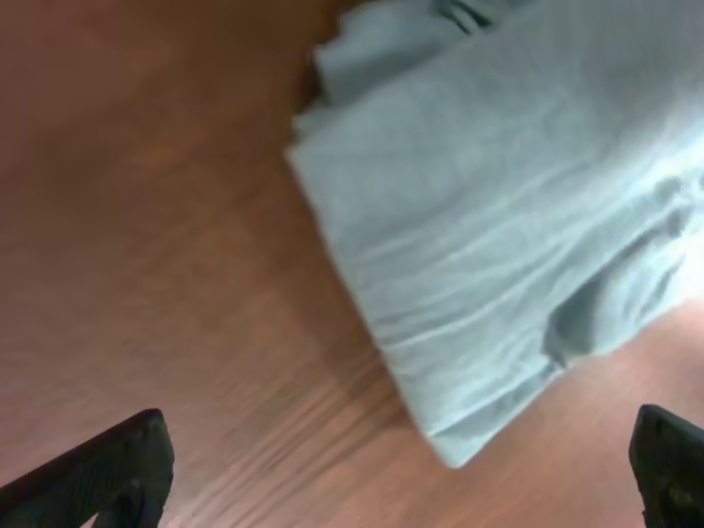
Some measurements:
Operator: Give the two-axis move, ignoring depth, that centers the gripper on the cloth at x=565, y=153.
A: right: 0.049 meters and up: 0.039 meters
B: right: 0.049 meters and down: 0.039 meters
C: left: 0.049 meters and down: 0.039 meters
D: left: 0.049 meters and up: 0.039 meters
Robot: A
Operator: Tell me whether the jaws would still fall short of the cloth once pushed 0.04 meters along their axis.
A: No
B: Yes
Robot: B
